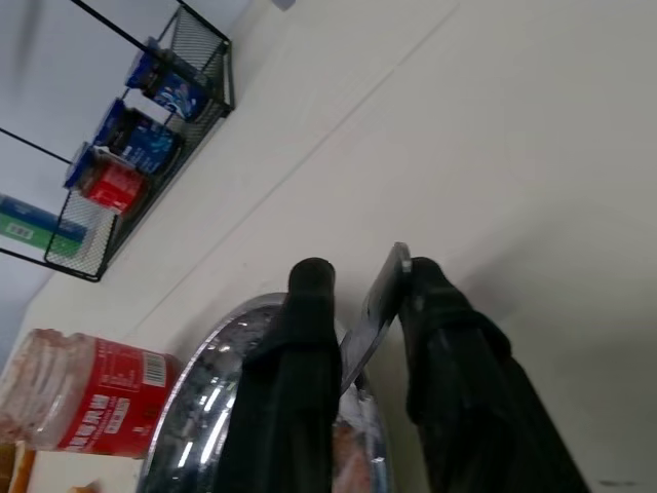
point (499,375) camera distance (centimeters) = 6.1
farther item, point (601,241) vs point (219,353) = point (219,353)
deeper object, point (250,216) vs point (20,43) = point (20,43)
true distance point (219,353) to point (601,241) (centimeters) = 16.0
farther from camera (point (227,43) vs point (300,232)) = point (227,43)
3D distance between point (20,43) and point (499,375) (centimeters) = 68.4
